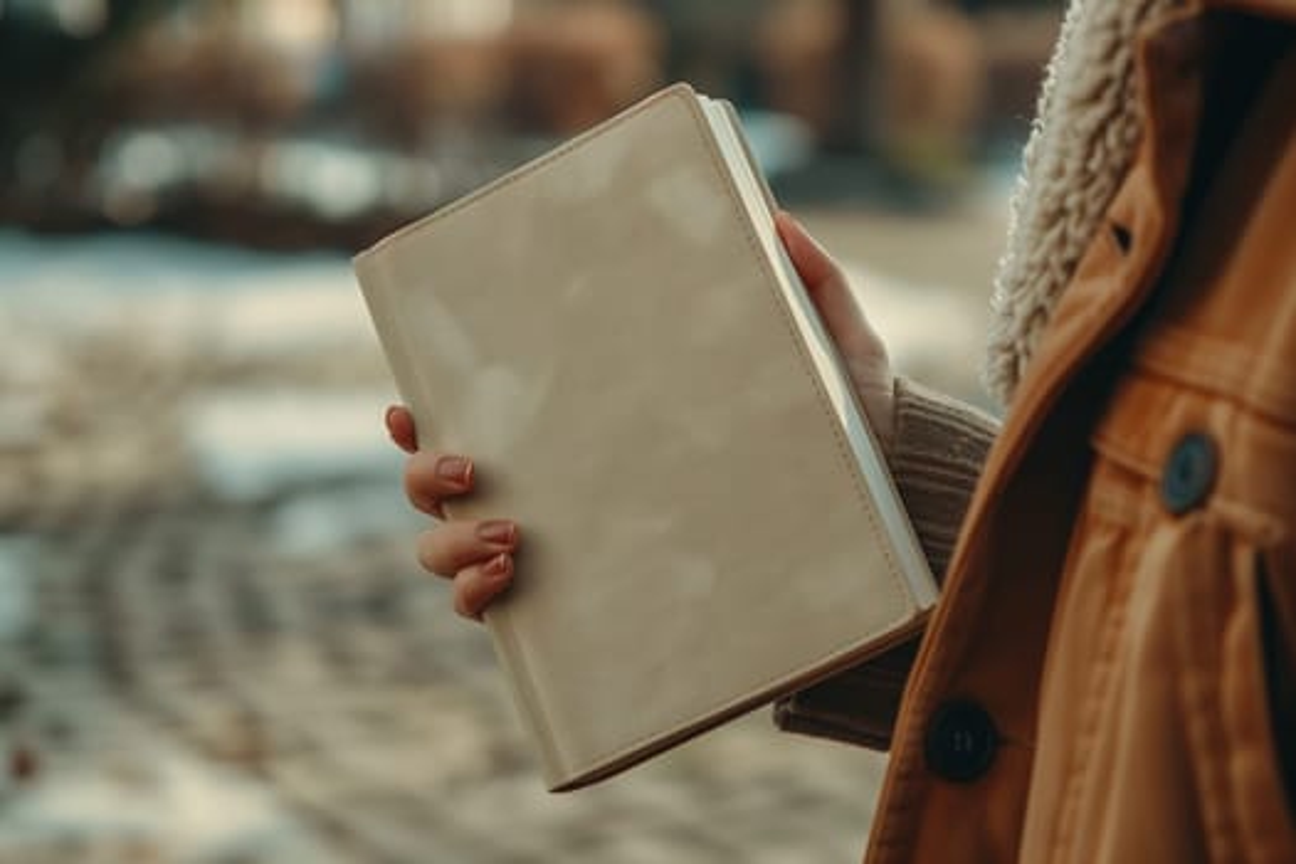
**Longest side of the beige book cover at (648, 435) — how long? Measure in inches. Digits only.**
8.7

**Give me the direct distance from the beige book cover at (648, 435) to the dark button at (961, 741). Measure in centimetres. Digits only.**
21.3

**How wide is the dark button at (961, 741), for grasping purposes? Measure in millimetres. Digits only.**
26

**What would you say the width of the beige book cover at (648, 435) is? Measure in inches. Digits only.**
6.2

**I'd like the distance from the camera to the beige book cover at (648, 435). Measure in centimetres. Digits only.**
125.7

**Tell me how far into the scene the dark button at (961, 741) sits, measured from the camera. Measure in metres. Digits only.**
1.101

